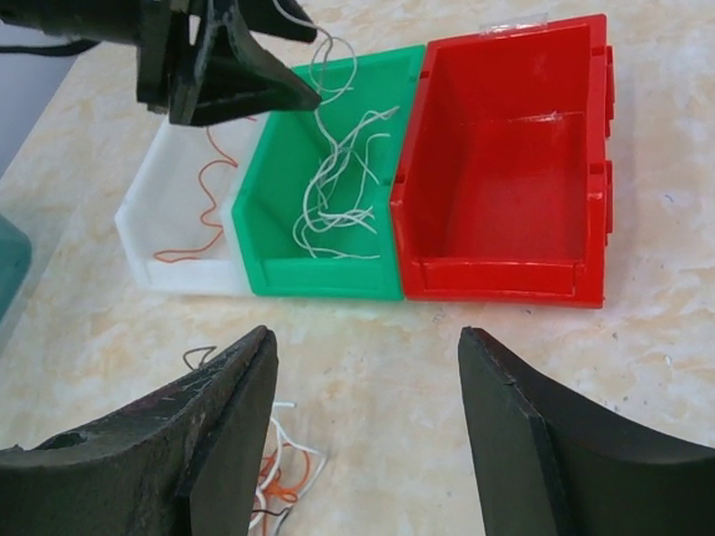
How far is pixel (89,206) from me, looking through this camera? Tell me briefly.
615 mm or so.
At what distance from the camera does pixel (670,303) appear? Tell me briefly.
Roughly 304 mm from the viewpoint.
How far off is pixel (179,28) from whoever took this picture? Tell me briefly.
Estimated at 254 mm.
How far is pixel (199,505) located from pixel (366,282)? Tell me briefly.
Roughly 276 mm.
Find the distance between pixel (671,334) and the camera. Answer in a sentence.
It's 296 mm away.
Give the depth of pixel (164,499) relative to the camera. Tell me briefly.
Close to 72 mm.
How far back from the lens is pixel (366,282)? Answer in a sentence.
It's about 358 mm away.
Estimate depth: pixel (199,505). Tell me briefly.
Around 85 mm.
